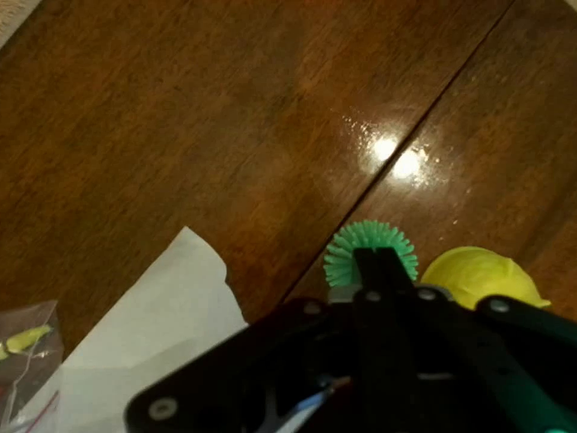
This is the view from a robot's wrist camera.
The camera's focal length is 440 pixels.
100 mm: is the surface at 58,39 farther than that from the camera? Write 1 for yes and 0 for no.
1

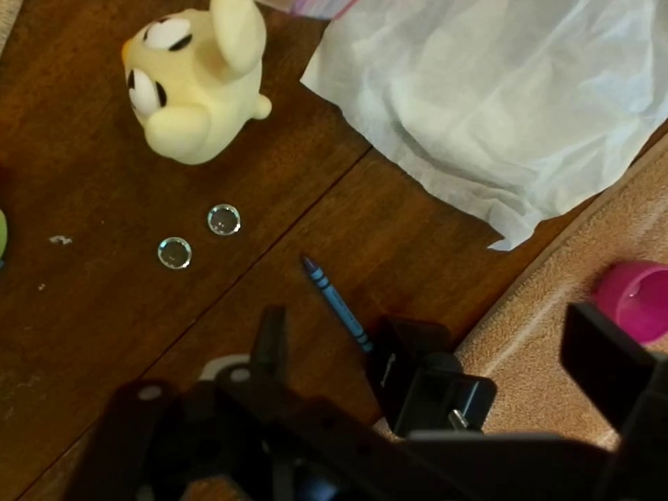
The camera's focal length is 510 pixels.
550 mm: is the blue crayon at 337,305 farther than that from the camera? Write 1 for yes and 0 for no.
0

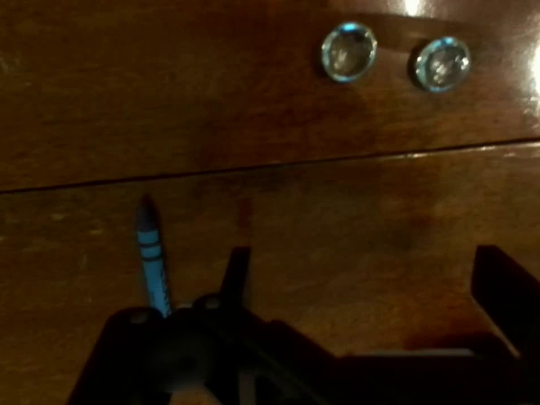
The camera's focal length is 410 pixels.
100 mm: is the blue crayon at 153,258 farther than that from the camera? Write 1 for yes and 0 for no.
1

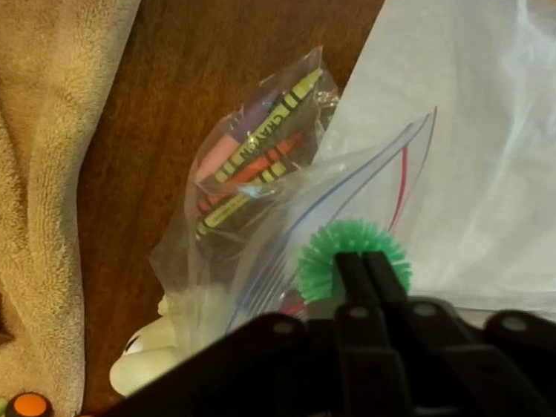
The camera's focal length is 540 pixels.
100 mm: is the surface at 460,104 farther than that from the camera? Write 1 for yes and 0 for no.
1

